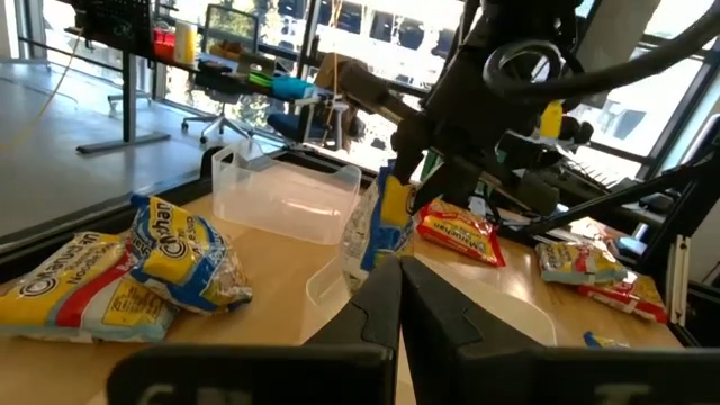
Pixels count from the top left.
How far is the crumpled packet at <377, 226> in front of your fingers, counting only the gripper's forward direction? 15.0 cm.
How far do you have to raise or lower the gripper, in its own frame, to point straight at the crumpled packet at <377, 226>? Down by 5.0 cm.
